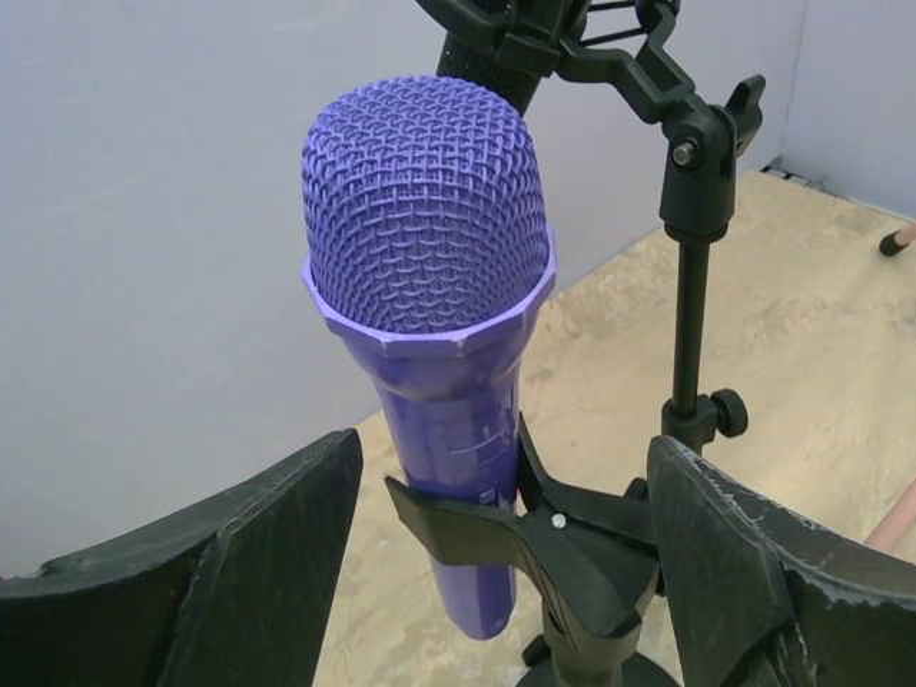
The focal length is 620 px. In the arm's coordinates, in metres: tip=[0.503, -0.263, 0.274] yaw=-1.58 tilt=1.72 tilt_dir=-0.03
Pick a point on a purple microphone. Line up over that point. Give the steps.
Purple microphone: at (427, 272)
Spot straight below the gripper: (502, 448)
Error right in the image ≈ -0.005 m
Error up in the image ≈ -0.004 m
Image right, in the arm's axes = (cos(yaw), sin(yaw)) = (cos(-1.58), sin(-1.58)) = (-0.009, -1.000)
Image up, in the arm's axes = (-sin(yaw), cos(yaw)) = (1.000, -0.009)
Move = error right * image right + error up * image up = -0.005 * (-0.009, -1.000) + (-0.004) * (1.000, -0.009) = (-0.004, 0.005) m
New position = tip + move = (0.503, -0.263) + (-0.004, 0.005) = (0.499, -0.258) m
Length of the move = sqrt((-0.004)^2 + 0.005^2) = 0.006 m
Already lined up (within 0.02 m)? 0.006 < 0.02, so yes
